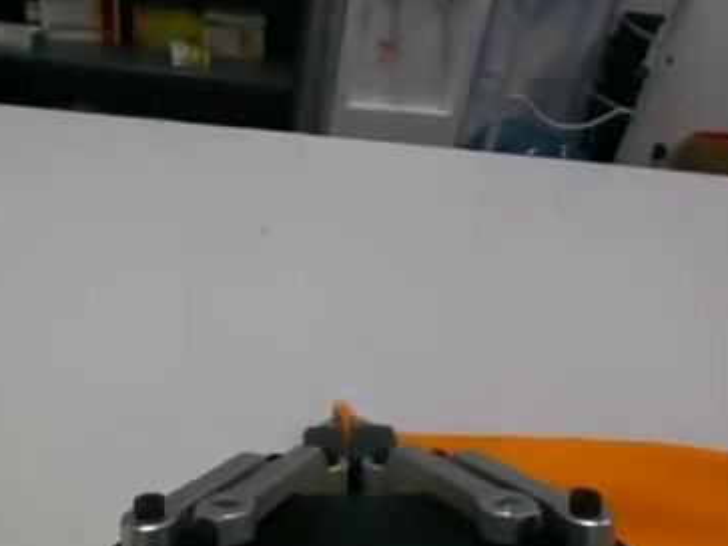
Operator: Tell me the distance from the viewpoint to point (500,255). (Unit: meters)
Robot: 0.343 metres
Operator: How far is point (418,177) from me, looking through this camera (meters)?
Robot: 0.401 metres
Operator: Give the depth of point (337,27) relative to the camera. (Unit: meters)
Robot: 1.388 metres
